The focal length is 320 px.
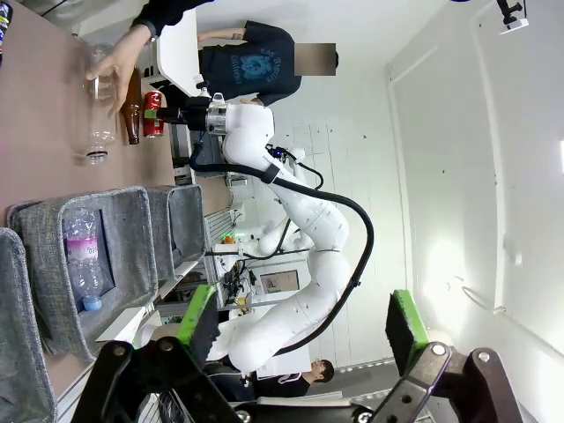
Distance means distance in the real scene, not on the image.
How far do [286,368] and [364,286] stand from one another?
207.6 centimetres

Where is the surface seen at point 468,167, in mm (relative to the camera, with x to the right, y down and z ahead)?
(1447, -377, 2171)

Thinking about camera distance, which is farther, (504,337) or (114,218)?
(504,337)

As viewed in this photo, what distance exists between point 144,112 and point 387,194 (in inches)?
130.48

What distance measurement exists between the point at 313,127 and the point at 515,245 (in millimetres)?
2508

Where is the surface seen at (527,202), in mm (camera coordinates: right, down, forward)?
(1492, -86, 1535)

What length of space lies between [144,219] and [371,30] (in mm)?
2710

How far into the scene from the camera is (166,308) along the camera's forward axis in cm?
221.2

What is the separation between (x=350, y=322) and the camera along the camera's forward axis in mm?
3793

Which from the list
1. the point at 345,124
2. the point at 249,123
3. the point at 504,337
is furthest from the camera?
the point at 345,124

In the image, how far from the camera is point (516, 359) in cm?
164.2

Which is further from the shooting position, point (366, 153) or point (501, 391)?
point (366, 153)

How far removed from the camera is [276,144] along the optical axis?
3565 millimetres

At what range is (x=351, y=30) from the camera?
7.986 feet

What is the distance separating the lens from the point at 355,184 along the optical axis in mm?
3643

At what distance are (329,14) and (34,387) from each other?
8.777ft

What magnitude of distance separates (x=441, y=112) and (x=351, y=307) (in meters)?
2.490

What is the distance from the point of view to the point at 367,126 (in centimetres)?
357.5

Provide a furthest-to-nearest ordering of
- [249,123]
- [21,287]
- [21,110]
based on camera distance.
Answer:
[249,123], [21,110], [21,287]

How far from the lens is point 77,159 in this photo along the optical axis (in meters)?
0.492

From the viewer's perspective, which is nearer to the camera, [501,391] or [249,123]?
[501,391]

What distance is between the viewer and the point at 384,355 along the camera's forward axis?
3867 millimetres

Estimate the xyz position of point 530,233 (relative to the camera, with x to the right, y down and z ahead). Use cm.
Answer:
(152.0, 10.2, 152.8)
